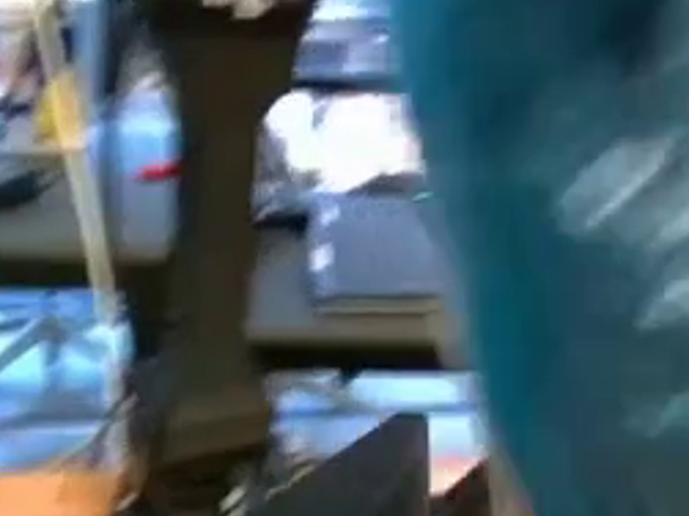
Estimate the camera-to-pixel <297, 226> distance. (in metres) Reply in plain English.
It's 1.249 metres away.
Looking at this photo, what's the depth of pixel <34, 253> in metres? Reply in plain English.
The depth is 0.881 metres.
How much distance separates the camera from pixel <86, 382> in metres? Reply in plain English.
I'd estimate 2.563 metres.
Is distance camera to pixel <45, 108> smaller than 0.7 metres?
no
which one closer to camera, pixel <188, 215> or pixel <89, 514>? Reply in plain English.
Pixel <188, 215>, by the look of it.
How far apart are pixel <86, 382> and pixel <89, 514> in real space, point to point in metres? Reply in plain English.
It comes to 1.952 metres.
